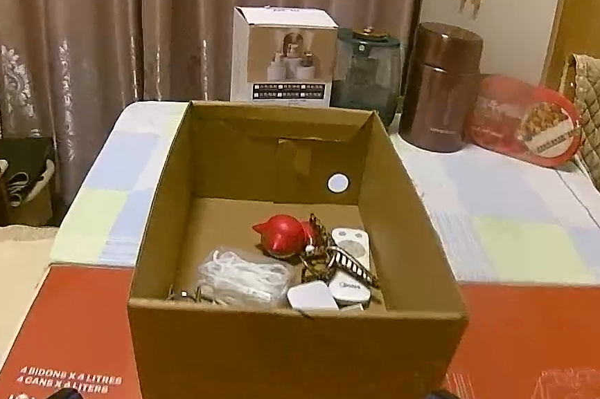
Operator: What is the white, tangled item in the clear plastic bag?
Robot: It looks like a bundled white cable or cord.
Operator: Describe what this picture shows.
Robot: An open cardboard box holding a red object, a bagged white cord and some small white devices stands in front of a cloth-covered surface with a carton, a green container, a brown canister and a red package, with curtains behind.
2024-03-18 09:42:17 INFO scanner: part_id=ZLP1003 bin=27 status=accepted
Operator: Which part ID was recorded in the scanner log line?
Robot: ZLP1003
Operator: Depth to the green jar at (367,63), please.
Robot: Roughly 72.5 cm.
